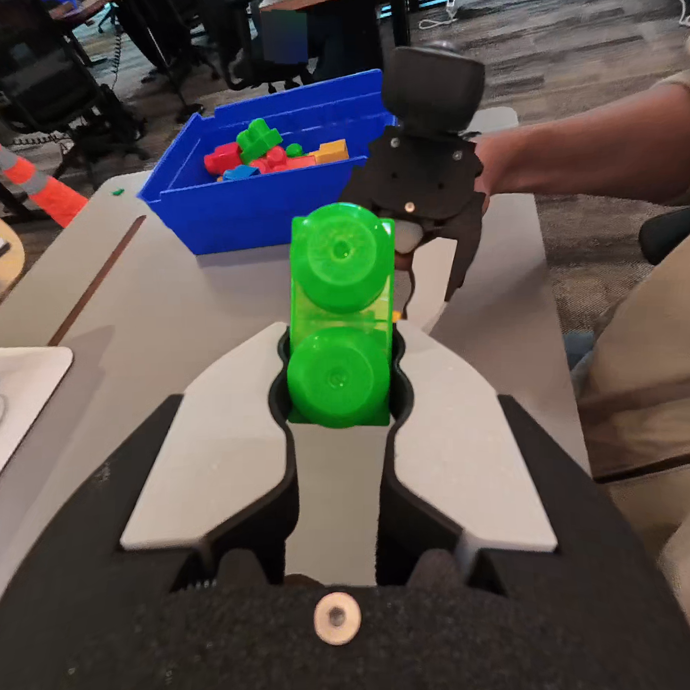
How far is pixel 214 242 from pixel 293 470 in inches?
19.36

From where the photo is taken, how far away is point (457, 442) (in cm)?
7.9

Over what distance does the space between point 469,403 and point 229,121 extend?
625 mm

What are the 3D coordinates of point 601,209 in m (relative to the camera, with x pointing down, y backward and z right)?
(-0.491, -1.394, 0.931)

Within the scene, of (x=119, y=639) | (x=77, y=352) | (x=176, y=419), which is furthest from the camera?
(x=77, y=352)

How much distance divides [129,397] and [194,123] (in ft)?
1.348

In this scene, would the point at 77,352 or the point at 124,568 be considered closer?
the point at 124,568

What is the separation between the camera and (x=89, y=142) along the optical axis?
269.9cm

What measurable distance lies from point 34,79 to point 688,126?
9.884ft

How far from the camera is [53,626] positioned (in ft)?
0.166

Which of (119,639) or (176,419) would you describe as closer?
(119,639)

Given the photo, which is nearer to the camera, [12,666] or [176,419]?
[12,666]

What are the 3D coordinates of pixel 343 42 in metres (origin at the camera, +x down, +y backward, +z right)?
(-1.304, -1.677, -0.006)

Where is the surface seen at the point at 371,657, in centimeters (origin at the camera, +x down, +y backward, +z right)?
(3.8, -4.5, 0.3)

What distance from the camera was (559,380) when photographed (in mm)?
305

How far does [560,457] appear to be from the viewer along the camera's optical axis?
76mm

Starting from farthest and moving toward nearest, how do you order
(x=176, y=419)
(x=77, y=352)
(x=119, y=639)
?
(x=77, y=352) → (x=176, y=419) → (x=119, y=639)

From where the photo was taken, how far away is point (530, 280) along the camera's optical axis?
0.370 m

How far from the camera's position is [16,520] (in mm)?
345

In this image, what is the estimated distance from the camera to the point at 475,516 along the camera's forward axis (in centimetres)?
6.5

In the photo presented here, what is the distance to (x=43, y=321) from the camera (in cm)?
52.7

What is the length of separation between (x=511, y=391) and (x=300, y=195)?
300 mm

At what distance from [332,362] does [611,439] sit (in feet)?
1.106
